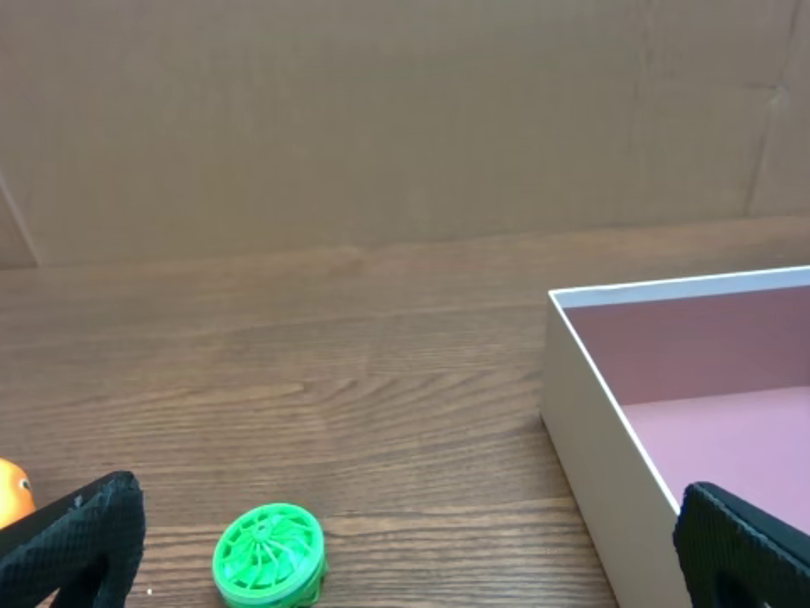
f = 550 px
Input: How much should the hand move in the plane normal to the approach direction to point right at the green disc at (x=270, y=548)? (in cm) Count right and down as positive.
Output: [-6.5, 13.7]
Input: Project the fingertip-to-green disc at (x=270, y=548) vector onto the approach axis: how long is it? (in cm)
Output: 10.5
